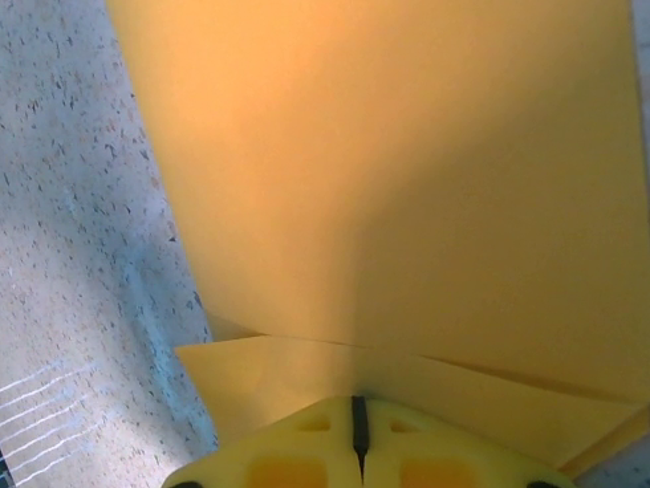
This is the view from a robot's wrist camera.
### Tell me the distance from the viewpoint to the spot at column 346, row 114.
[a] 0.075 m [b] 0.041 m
a

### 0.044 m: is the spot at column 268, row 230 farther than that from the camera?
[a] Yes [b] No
a

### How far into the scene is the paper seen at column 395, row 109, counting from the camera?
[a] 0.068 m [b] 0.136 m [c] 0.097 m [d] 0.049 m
a

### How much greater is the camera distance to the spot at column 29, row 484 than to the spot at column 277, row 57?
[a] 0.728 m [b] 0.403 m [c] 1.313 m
b

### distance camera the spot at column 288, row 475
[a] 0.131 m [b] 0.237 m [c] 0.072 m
c

